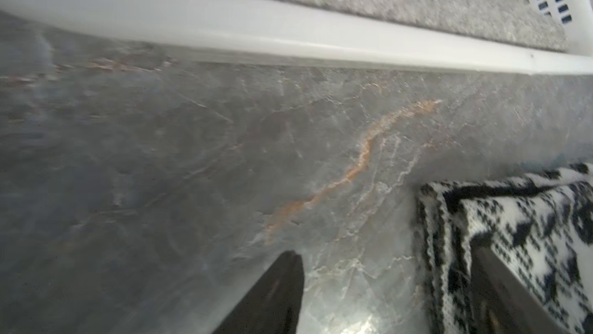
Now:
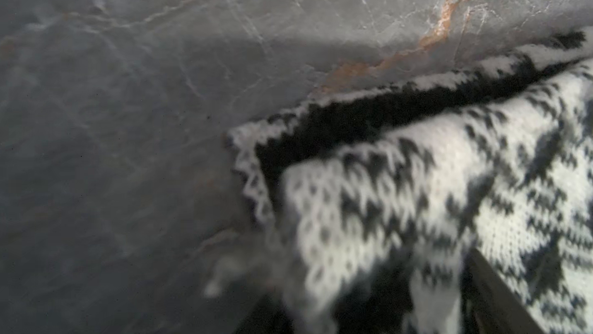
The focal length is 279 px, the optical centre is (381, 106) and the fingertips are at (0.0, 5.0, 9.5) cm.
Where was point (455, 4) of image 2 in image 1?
[372, 139]
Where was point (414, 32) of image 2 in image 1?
[340, 168]
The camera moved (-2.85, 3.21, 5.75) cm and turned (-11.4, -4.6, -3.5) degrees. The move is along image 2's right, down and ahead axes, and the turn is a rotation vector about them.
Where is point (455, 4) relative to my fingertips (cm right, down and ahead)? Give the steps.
Match in image 1: (372, 139)
Lens distortion: small, but non-square pixels can throw off triangulation
Estimated depth ≈ 14.6 cm
Right of the camera ≈ 3.9 cm
Down from the camera ≈ -5.0 cm
Offset = (right, down, depth) − fingertips = (3.9, -5.0, 14.6) − (0.0, 5.0, 9.5) = (3.9, -10.0, 5.1) cm
Between the fingers? no
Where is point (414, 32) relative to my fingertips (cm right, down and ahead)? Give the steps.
Match in image 1: (340, 168)
Lens distortion: small, but non-square pixels can throw off triangulation
Estimated depth ≈ 13.0 cm
Right of the camera ≈ 1.5 cm
Down from the camera ≈ -3.2 cm
Offset = (right, down, depth) − fingertips = (1.5, -3.2, 13.0) − (0.0, 5.0, 9.5) = (1.5, -8.2, 3.5) cm
Between the fingers? no
